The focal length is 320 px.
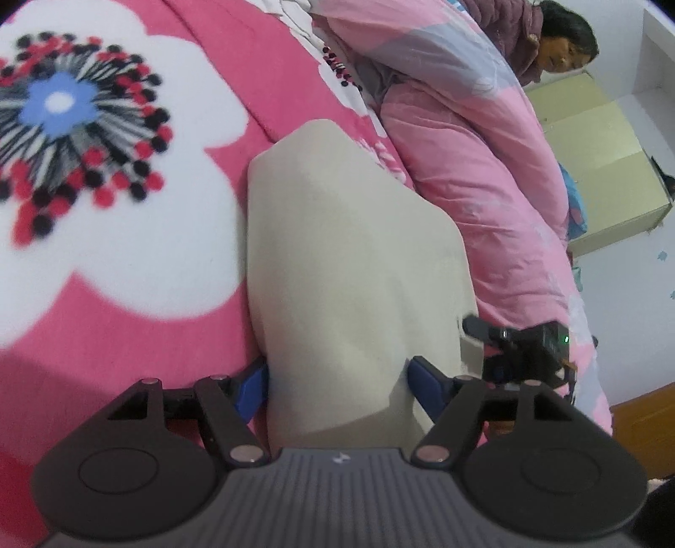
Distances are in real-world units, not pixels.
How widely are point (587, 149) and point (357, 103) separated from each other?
1.771 meters

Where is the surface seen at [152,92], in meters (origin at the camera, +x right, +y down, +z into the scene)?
(-0.106, -0.112, 0.128)

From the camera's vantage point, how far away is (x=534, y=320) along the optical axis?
0.397 metres

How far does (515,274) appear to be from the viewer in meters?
0.402

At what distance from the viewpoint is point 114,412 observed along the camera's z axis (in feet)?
0.224

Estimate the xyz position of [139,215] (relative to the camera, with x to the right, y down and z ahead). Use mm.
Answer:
(-88, -33, 114)

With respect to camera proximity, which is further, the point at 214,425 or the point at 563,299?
the point at 563,299

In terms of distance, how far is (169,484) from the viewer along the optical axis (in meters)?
0.047

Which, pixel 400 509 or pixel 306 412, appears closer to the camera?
pixel 400 509

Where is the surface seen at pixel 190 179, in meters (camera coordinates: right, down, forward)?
(-0.077, -0.057, 0.142)

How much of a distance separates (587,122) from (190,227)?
2.164 m

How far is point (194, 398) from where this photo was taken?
3.46 inches

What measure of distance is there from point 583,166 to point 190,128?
1981mm

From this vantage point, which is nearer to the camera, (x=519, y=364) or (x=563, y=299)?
(x=519, y=364)

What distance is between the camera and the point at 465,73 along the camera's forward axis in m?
0.355

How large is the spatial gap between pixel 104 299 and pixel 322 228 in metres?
0.098

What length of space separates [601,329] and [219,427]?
228.9 centimetres

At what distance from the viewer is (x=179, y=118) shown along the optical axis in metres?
0.143

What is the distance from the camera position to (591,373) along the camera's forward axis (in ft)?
1.471

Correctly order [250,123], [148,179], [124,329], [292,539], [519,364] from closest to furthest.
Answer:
[292,539] → [124,329] → [148,179] → [250,123] → [519,364]

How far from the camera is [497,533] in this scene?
3.6cm

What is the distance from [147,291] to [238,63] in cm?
20.5

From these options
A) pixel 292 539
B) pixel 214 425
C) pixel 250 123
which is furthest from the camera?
pixel 250 123
